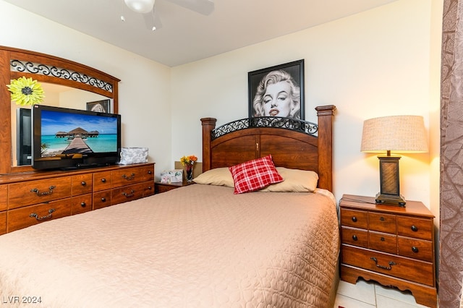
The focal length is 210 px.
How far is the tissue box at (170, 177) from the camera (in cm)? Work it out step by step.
Edge pixels: (160, 177), (183, 175)
Real span: about 33.1 cm
Apparent span = sqrt((183 - 160)^2 + (177 - 175)^2) = 23 px
Depth = focal length * real span / apparent span = 210 * 33.1 / 23 = 302.2 cm
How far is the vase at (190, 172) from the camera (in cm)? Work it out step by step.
Edge pixels: (190, 164), (189, 181)
Real span: about 26.0 cm
Apparent span = sqrt((190 - 189)^2 + (181 - 164)^2) = 17 px
Depth = focal length * real span / apparent span = 210 * 26.0 / 17 = 321.2 cm
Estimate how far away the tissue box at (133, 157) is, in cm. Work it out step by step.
Edge pixels: (120, 155), (148, 155)
Real span: about 35.3 cm
Apparent span = 148 - 120 = 28 px
Depth = focal length * real span / apparent span = 210 * 35.3 / 28 = 264.7 cm
